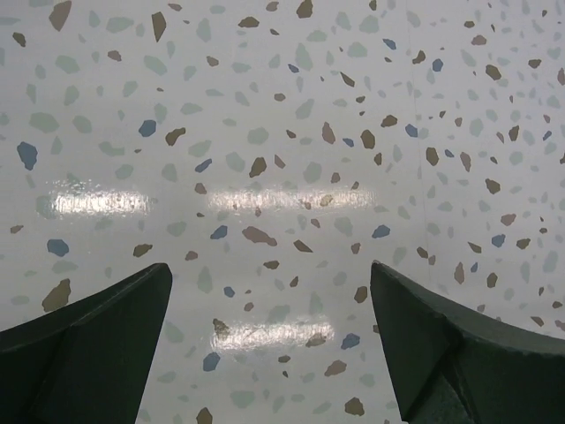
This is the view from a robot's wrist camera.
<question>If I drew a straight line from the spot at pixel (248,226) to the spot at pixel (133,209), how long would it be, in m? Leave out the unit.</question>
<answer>0.092</answer>
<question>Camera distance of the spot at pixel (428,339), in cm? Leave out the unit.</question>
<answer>9.0</answer>
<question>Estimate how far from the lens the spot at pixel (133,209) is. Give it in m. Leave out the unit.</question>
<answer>0.271</answer>
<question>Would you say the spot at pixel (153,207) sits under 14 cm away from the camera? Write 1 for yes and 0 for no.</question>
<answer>0</answer>
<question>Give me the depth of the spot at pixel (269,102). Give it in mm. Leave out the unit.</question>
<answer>307</answer>
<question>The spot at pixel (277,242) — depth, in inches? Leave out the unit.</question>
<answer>11.7</answer>
